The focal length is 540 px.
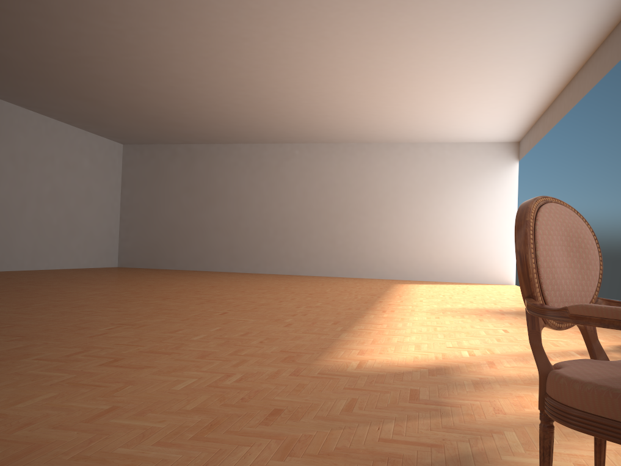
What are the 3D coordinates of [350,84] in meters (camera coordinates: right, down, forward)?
(0.77, -2.88, 10.56)

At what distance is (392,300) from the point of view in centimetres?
853

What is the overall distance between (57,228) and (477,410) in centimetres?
1432

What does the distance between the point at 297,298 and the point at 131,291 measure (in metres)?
2.67

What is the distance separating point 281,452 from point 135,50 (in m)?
8.65

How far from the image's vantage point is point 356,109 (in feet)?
40.6

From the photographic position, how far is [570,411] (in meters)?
1.35

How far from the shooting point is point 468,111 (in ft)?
40.0

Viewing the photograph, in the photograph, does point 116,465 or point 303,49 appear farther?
point 303,49

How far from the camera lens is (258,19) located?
25.4 ft

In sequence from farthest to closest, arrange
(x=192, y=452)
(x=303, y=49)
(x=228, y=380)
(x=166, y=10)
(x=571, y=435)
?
1. (x=303, y=49)
2. (x=166, y=10)
3. (x=228, y=380)
4. (x=571, y=435)
5. (x=192, y=452)

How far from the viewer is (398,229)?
15770mm

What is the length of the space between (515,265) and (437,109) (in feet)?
18.0

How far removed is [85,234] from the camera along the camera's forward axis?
52.1 feet

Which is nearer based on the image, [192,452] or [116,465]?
[116,465]

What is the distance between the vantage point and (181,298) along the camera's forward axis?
24.9ft

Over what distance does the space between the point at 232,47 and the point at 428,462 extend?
813 cm

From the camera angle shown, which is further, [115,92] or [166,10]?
[115,92]

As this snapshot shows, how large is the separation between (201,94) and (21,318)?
7528mm

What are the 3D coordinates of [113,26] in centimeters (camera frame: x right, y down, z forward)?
(-295, -310, 817)

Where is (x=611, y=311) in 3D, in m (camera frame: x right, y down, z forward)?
(0.71, 0.19, 1.27)

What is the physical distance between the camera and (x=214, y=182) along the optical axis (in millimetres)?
17007

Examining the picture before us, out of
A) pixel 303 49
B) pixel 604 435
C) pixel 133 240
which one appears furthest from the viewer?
pixel 133 240
